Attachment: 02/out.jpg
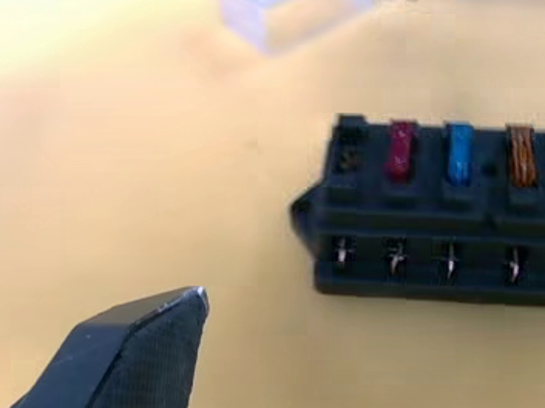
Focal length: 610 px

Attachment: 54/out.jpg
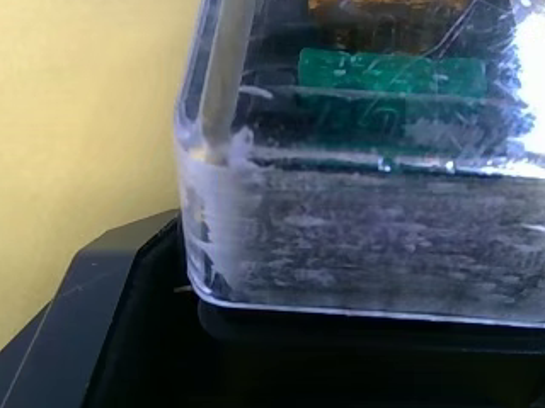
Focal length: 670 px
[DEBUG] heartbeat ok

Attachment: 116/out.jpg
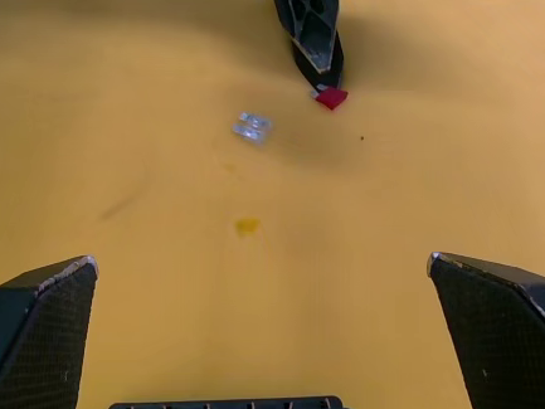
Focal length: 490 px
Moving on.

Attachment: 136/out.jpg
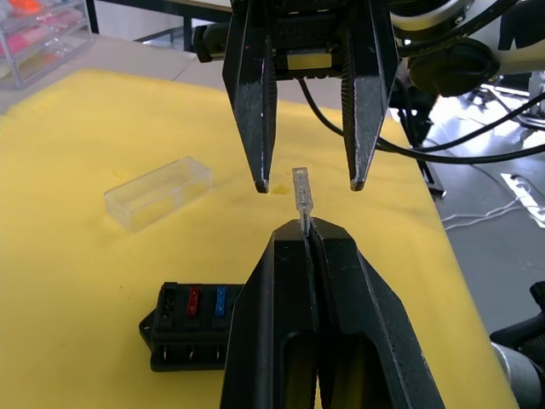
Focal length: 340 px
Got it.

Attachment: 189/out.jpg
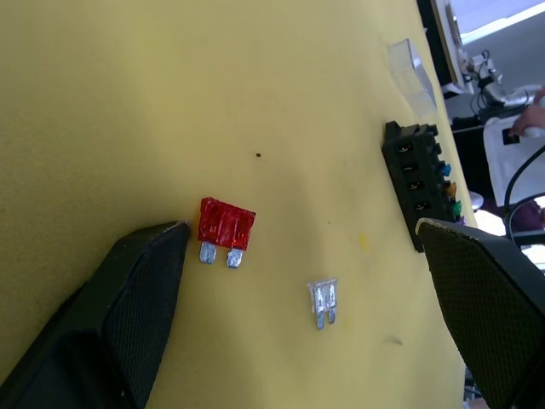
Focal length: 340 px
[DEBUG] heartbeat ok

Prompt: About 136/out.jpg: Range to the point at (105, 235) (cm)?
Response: approx. 26.2 cm

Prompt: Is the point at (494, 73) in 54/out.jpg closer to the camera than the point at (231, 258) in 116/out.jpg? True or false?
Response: true

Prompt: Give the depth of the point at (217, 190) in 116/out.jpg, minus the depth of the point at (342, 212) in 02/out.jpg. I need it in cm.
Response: 8.3 cm

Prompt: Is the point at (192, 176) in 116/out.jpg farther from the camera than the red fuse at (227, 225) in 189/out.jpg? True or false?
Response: true

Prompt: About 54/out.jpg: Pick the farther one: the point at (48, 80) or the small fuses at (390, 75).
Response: the point at (48, 80)

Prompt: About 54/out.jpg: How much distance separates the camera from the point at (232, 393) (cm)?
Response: approx. 7.4 cm

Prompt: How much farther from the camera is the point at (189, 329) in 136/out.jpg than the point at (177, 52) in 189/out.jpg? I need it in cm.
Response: 7.6 cm

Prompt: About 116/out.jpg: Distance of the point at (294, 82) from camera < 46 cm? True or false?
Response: true

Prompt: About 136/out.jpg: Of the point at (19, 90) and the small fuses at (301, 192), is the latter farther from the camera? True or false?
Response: false

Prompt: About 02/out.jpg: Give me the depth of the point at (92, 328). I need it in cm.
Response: approx. 7.7 cm

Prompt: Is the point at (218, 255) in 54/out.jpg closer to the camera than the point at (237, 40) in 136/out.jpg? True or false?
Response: true

